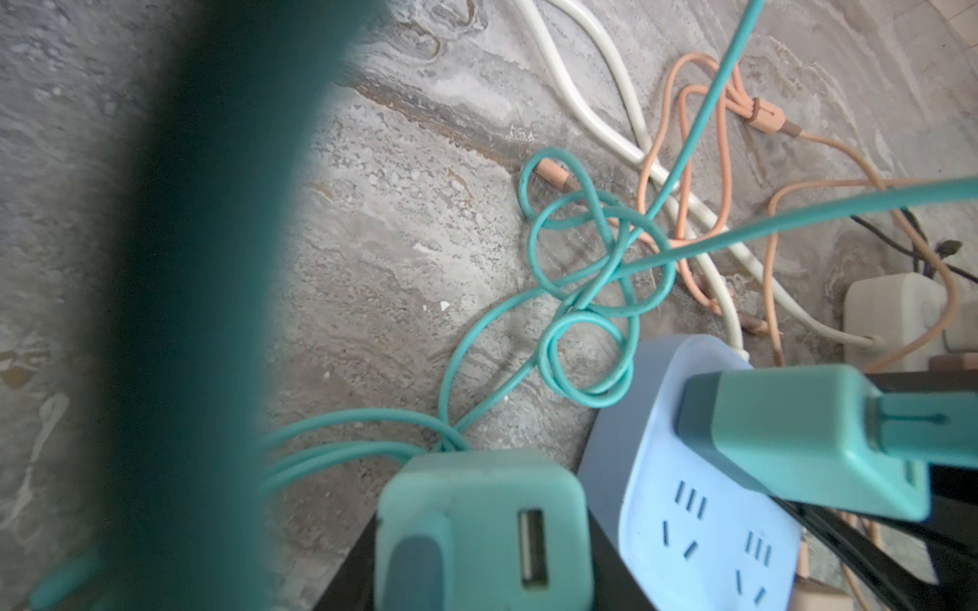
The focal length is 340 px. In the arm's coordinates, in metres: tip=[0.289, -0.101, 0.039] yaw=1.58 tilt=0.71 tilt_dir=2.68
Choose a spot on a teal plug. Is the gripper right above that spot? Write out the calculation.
Teal plug: pixel (806, 436)
Spot straight below the gripper: (477, 510)
Gap right in the image ≈ 0.078 m
Gap up in the image ≈ 0.019 m
Image right, in the arm's axes = (cos(yaw), sin(yaw)) = (cos(1.58), sin(1.58)) = (-0.009, 1.000)
Image up, in the arm's axes = (-sin(yaw), cos(yaw)) = (-1.000, -0.009)
Move = gap right × image right + gap up × image up = 0.078 × (-0.009, 1.000) + 0.019 × (-1.000, -0.009) = (-0.020, 0.078) m
Target = tip + move = (0.289, -0.101) + (-0.020, 0.078) = (0.269, -0.023) m
Length of the move = √((-0.020)² + 0.078²) = 0.081 m
Lined up (within 0.02 m)? 0.081 ≥ 0.02, so no
